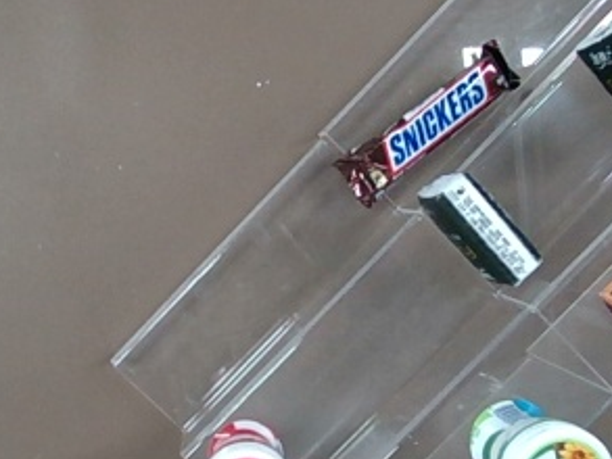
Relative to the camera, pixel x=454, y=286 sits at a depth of 24.5 inches.
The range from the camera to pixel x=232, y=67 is 24.3 inches.
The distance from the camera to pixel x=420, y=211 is 22.3 inches.
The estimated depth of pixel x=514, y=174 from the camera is 24.6 inches.
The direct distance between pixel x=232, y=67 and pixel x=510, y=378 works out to 11.6 inches.
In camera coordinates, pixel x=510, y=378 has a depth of 20.1 inches.
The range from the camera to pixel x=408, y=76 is 24.5 inches.
